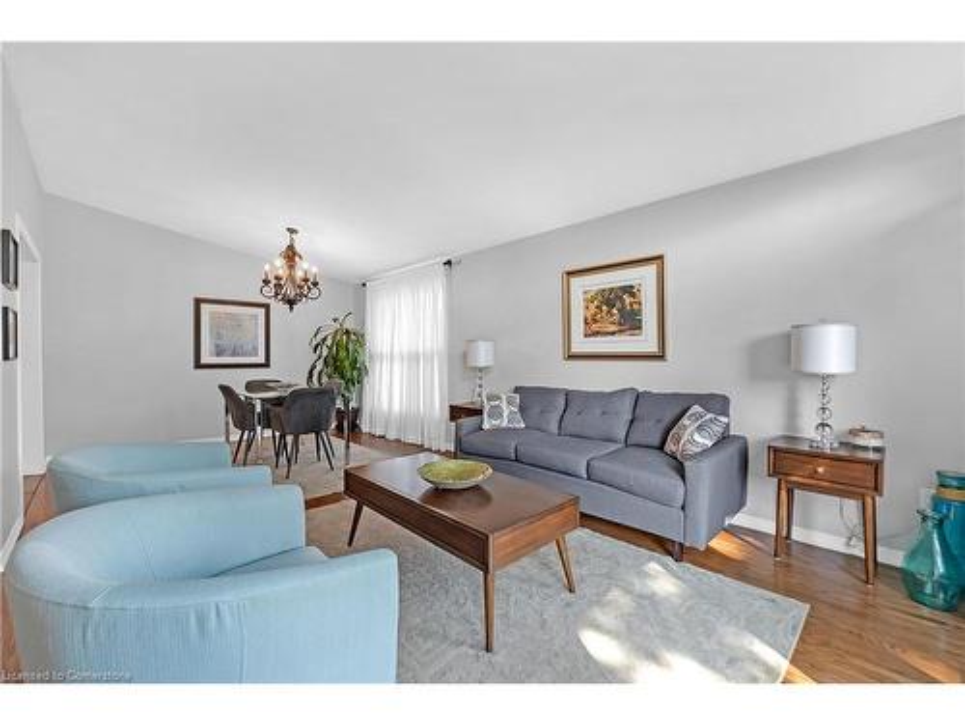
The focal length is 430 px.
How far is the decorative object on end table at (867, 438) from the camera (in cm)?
226.0
